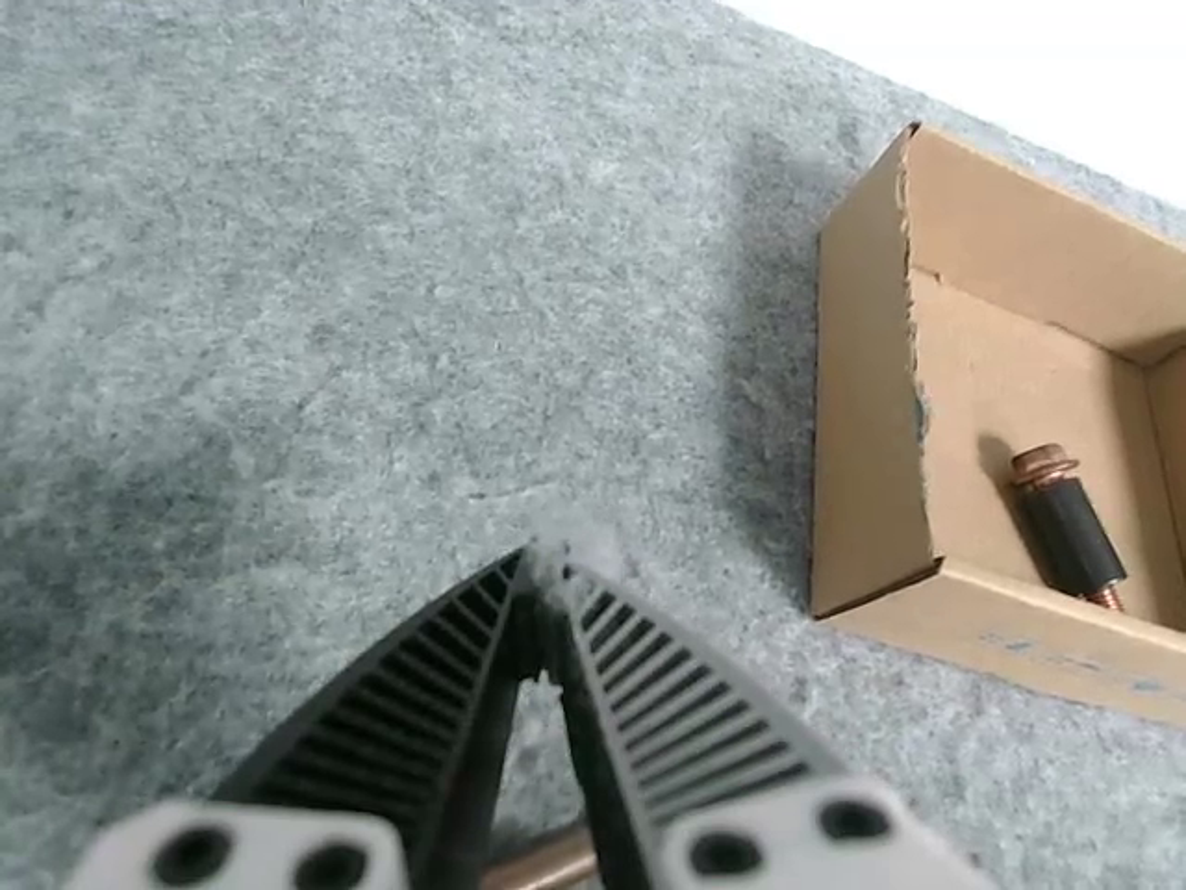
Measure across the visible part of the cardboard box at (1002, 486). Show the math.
Actual size: about 15.6 cm
Edges: (998, 676), (1011, 168)
Apparent size = sqrt((1011 - 998)^2 + (676 - 168)^2) = 508 px
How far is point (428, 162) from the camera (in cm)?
25.1
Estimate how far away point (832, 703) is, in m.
0.219
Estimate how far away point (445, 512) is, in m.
0.204
